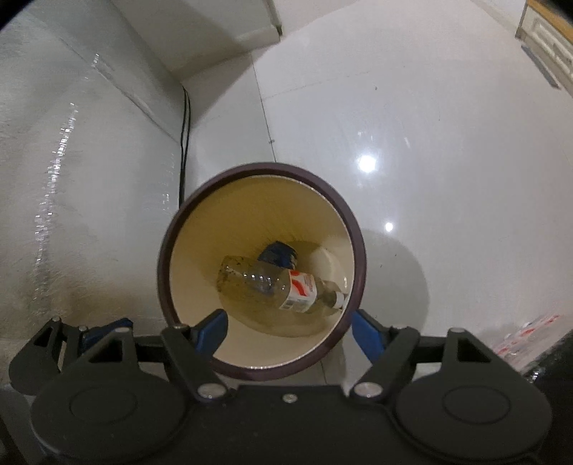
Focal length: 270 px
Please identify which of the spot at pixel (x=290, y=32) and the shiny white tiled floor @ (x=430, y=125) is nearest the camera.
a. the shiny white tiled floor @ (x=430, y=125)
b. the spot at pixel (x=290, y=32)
a
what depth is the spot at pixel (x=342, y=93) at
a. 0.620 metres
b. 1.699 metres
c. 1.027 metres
a
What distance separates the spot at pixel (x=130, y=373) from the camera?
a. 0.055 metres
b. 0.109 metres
a
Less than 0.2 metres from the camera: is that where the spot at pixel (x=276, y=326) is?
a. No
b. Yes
a
